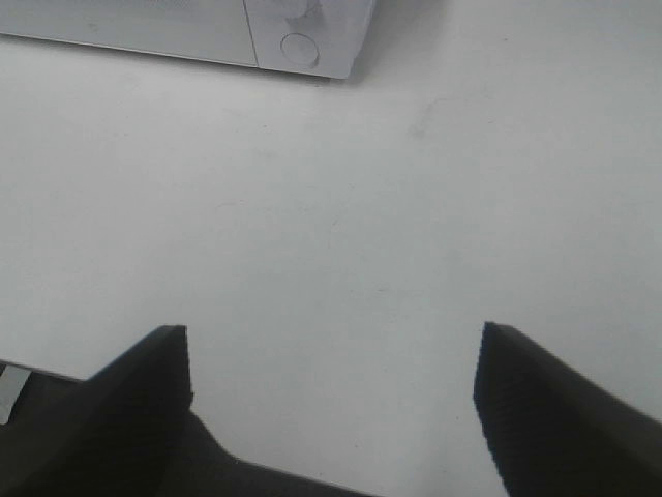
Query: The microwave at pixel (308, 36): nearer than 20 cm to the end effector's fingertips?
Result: No
